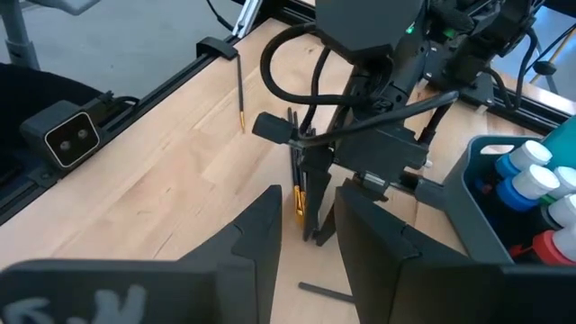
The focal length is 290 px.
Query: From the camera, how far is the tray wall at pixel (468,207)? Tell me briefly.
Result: Looks like 29.7 centimetres.
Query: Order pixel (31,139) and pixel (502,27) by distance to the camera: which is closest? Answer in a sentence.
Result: Pixel (31,139) is in front.
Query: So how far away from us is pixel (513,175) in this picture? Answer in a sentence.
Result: It's roughly 28.0 centimetres from the lens.
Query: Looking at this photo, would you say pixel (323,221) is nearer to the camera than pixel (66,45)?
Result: Yes
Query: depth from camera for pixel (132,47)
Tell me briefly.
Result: Looks like 168.7 centimetres.
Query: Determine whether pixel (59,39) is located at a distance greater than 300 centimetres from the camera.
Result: No
